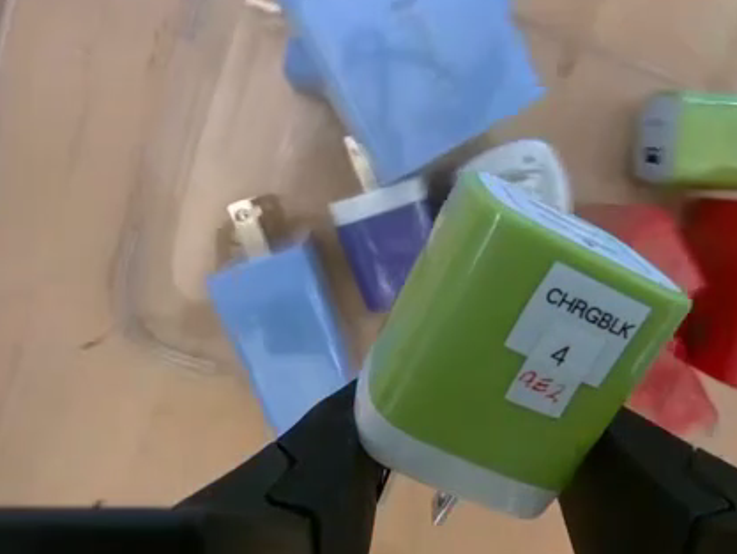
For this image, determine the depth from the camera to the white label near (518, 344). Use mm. 71
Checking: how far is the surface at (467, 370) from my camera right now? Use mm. 72
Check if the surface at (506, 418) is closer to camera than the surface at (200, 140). yes
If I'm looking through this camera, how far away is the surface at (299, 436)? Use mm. 77
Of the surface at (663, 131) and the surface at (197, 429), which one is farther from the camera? surface at (197, 429)
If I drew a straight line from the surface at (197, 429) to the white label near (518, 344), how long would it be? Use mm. 164
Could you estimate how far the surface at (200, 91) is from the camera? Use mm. 188
